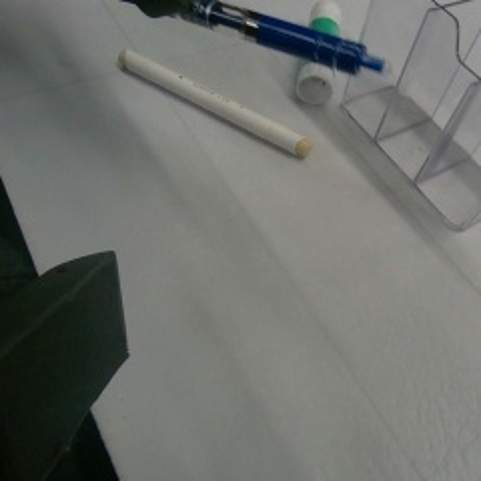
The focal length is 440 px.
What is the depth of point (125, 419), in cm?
18.6
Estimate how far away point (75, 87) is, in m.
0.282
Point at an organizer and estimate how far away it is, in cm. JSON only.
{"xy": [435, 115], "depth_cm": 24.0}
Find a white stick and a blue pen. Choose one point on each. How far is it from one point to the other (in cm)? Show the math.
White stick: at (211, 101), depth ≈ 28.3 cm
Blue pen: at (287, 37), depth ≈ 17.2 cm
Offset across the image ≈ 5.3 cm
Depth offset = 28.3 - 17.2 = 11.1 cm
Total distance = √(offset across the image² + depth offset²) = √(5.3² + 11.1²) = 12.3 cm
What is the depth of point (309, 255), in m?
0.243
